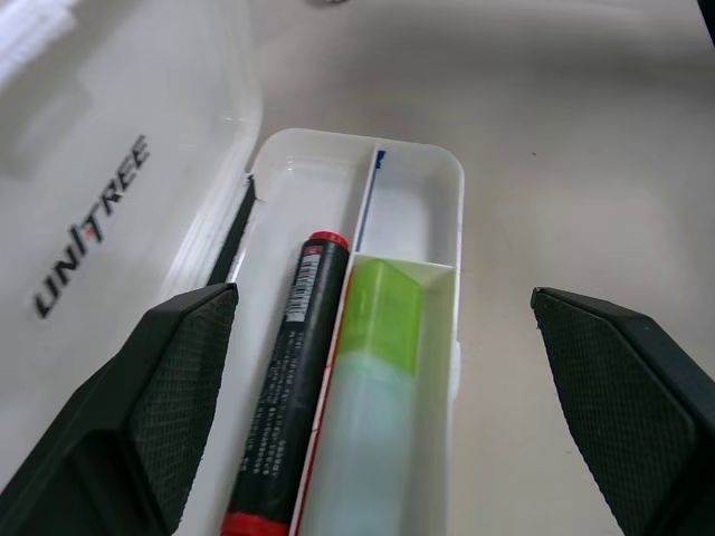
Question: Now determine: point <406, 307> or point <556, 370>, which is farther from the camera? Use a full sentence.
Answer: Of point <406, 307> and point <556, 370>, the more remote from the camera is point <406, 307>.

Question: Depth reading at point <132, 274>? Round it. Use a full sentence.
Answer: From the viewpoint of this photo, point <132, 274> is 12 centimeters away.

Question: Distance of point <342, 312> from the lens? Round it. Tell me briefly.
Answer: The camera depth at point <342, 312> is 14 centimeters.

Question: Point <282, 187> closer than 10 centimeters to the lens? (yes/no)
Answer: no

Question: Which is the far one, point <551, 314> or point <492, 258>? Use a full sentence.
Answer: Between point <551, 314> and point <492, 258>, the object deeper in the scene is point <492, 258>.

